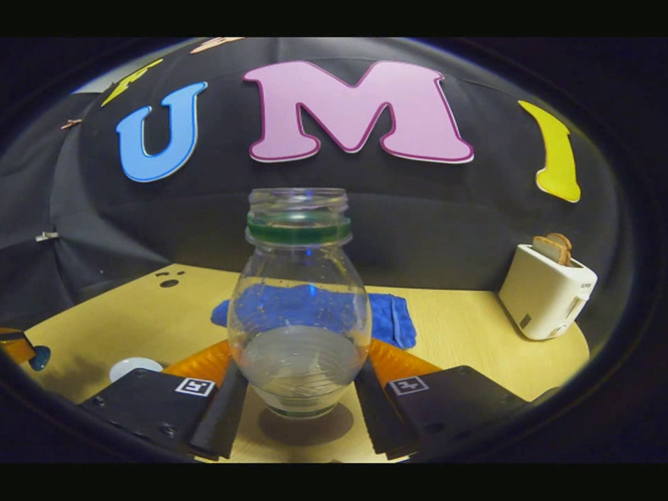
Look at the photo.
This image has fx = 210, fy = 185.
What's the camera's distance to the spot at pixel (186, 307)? 359 mm
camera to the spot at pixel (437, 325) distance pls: 324 mm
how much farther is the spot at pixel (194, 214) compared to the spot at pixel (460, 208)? 81 mm
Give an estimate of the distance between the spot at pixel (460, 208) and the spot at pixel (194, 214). 601 mm
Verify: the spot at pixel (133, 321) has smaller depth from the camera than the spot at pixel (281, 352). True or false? false
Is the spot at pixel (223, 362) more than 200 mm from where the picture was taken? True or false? false
